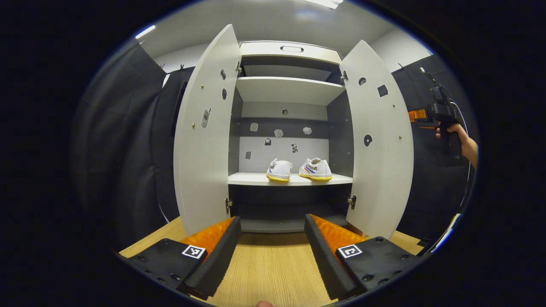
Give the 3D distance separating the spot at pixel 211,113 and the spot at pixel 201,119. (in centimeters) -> 5.4
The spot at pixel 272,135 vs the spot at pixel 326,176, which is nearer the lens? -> spot at pixel 326,176
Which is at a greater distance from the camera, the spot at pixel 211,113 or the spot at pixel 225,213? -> spot at pixel 225,213
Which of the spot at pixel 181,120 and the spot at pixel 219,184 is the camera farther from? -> spot at pixel 219,184
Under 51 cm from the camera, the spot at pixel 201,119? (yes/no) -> Yes.
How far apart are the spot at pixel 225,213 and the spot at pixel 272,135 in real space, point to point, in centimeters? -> 50.2
